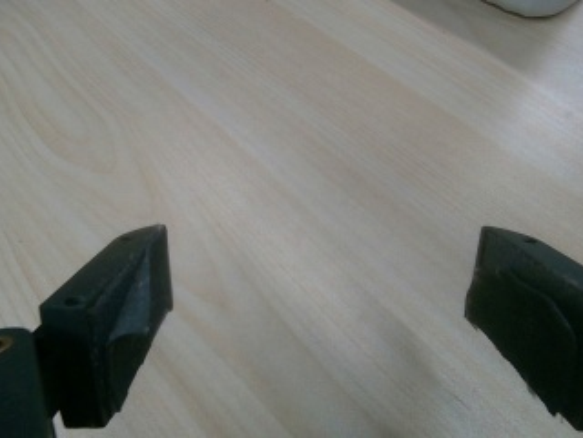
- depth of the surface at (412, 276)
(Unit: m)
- 0.140 m
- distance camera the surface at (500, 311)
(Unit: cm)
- 8.7 cm
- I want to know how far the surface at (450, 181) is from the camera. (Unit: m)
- 0.161 m
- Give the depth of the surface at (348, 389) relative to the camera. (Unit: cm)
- 12.2 cm
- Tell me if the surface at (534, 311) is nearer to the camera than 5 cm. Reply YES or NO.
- NO
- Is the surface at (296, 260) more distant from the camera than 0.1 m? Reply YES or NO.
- YES
